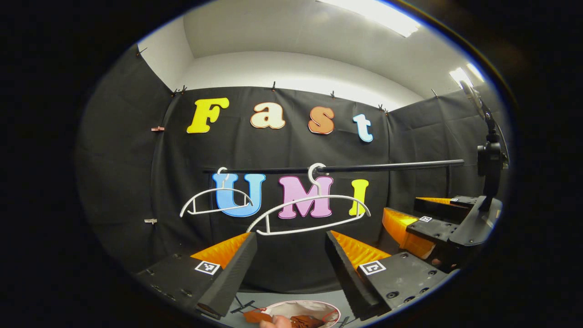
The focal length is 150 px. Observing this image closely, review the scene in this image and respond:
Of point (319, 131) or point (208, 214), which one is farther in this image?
point (319, 131)

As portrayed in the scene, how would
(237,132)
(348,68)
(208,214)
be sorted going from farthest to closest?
(348,68)
(237,132)
(208,214)

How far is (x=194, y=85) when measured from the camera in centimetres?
108.2

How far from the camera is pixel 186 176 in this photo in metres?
0.768

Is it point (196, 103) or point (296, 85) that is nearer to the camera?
point (196, 103)

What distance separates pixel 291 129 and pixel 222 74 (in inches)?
46.27

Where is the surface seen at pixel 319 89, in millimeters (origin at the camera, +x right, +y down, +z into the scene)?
(287, -899, 1270)

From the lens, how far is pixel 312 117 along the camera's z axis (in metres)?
1.013

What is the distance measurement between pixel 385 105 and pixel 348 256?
189.8cm

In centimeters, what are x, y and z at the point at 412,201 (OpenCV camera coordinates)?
(95.6, 30.7, 81.8)

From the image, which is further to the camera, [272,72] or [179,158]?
[272,72]

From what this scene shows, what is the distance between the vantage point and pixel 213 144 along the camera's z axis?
84.7 centimetres

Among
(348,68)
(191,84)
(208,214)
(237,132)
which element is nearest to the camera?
(208,214)

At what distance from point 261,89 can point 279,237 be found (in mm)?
1218

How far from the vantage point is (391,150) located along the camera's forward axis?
107.8cm

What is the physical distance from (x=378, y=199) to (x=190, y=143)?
1472 millimetres

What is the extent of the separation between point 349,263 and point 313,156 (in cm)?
89.8

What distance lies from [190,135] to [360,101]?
62.99 inches

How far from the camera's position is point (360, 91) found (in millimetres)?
1365

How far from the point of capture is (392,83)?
5.150ft

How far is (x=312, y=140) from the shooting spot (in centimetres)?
98.4

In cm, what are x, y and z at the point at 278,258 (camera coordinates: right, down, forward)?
(-8.8, 68.5, 78.4)

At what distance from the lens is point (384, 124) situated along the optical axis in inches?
44.69
